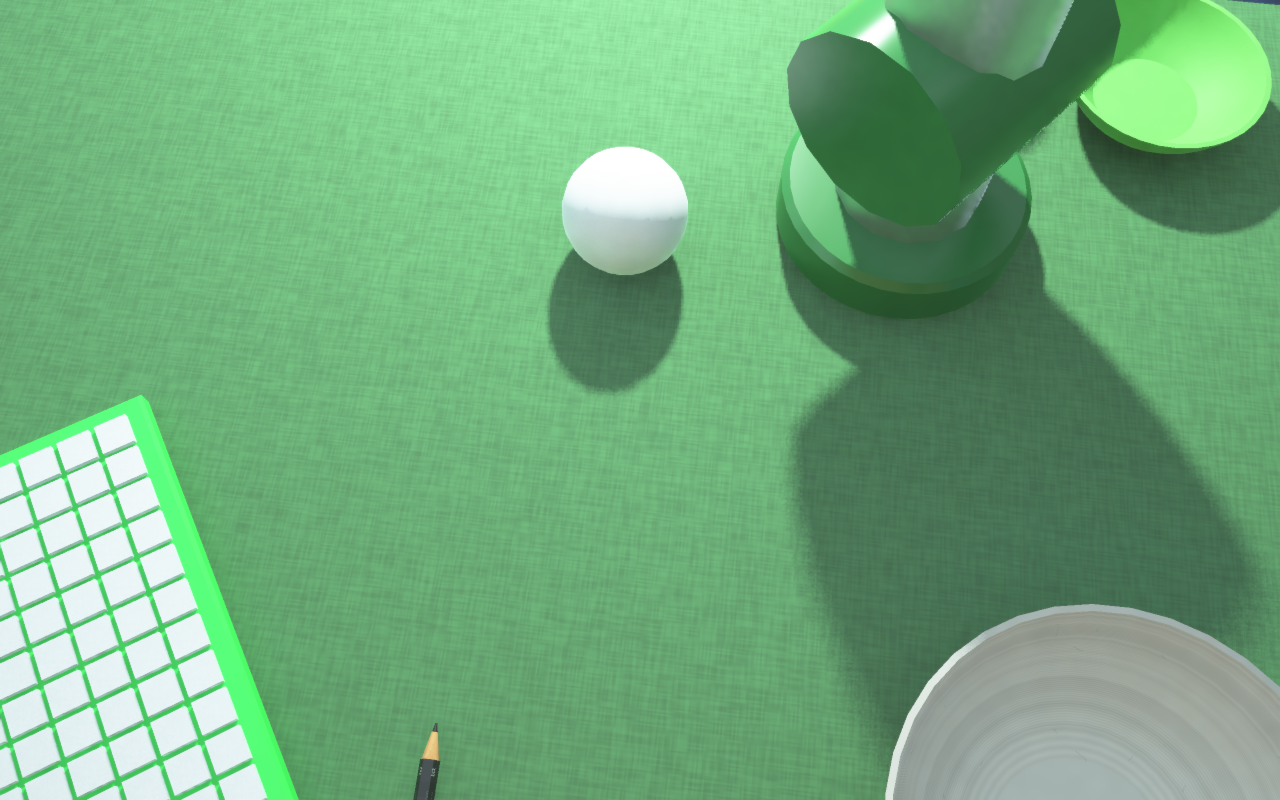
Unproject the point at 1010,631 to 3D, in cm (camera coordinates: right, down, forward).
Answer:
(16.0, 10.0, 50.2)

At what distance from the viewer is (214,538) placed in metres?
0.575

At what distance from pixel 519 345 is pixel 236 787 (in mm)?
253

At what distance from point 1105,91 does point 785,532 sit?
337 millimetres

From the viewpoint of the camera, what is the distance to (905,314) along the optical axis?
0.618m

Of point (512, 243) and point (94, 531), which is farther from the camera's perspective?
point (512, 243)

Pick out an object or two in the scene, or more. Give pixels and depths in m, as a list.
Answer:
- ball [625, 210]: 0.582 m

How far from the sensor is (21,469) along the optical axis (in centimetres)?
57.1

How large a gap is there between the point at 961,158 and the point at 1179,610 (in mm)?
250

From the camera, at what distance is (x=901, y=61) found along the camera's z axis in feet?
1.565

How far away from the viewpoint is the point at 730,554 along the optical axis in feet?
1.878

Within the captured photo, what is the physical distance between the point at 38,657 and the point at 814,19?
0.549 metres

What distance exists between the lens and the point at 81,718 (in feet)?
1.714

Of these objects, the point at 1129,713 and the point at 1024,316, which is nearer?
the point at 1129,713

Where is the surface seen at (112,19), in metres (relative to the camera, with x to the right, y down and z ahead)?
(-0.322, -0.232, 0.710)

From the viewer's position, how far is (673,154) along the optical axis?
0.671m

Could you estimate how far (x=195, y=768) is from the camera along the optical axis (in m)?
0.514

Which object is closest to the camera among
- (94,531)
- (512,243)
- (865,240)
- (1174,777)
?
(1174,777)
